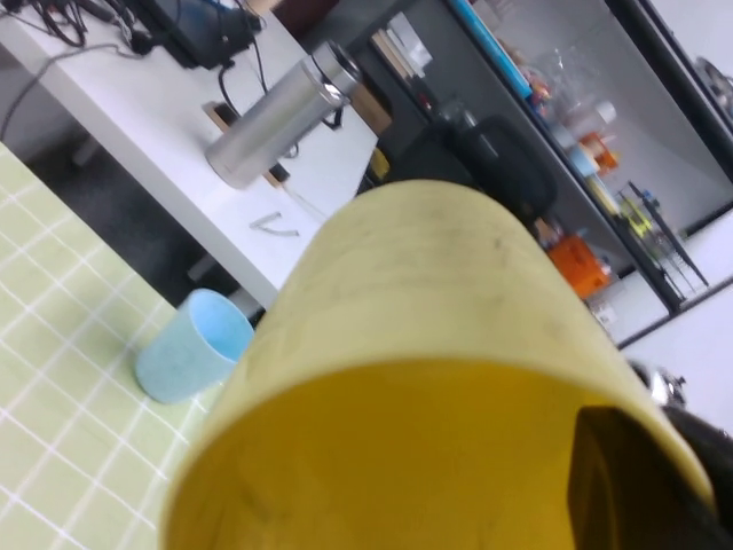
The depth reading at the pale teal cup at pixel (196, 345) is 0.73 meters.
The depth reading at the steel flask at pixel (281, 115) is 1.11 meters.
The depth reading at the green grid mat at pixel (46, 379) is 0.66 meters.
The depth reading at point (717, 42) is 2.72 meters.
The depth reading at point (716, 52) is 2.73 meters.
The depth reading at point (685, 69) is 2.72 meters.
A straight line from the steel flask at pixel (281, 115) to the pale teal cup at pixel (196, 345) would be 0.50 meters long.
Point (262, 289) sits 1.07 meters from the camera.
